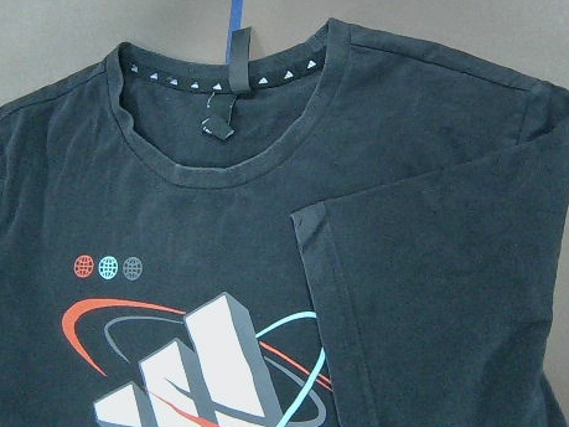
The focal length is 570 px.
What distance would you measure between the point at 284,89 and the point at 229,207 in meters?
0.096

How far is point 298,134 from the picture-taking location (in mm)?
407

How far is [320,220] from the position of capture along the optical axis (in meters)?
0.394

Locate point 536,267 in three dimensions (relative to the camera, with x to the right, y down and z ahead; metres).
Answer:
(0.145, 0.031, 0.332)

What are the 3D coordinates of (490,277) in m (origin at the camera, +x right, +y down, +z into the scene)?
(0.124, 0.038, 0.347)

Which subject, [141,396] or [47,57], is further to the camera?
[47,57]

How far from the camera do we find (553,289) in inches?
13.25

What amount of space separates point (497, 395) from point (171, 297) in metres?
0.231

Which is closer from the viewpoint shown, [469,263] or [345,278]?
[469,263]

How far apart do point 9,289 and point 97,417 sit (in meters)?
0.131

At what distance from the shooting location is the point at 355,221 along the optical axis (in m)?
0.385

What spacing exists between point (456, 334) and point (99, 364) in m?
0.266

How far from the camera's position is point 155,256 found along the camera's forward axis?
1.446ft

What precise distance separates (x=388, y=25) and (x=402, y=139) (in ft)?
0.279

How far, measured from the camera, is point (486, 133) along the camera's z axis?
1.192 feet

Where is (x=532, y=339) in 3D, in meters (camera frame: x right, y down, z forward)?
(0.142, 0.072, 0.332)

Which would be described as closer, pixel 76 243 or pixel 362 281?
pixel 362 281

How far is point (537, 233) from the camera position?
1.102ft

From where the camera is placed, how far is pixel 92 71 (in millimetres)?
481

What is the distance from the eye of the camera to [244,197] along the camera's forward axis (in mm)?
418

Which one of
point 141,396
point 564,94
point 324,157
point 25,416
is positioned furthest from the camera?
point 25,416

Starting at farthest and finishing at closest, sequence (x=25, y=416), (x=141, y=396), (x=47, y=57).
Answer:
1. (x=47, y=57)
2. (x=25, y=416)
3. (x=141, y=396)

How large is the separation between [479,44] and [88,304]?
34.7cm
